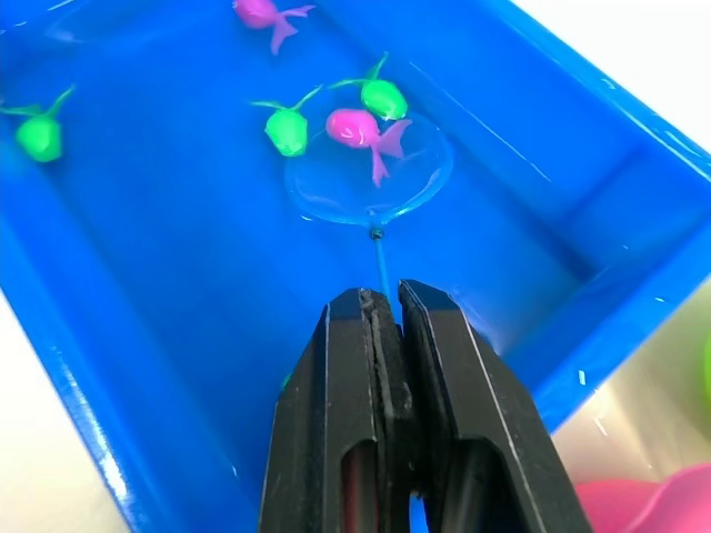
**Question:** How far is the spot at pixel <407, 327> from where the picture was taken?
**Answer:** 3.0 in.

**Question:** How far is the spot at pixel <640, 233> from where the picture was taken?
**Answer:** 6.4 in.

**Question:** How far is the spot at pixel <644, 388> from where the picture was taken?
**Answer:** 7.1 in.

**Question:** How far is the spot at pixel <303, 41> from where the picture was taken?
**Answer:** 8.9 in.

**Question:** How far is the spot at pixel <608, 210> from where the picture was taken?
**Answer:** 6.8 in.

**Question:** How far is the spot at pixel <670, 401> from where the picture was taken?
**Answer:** 7.0 in.

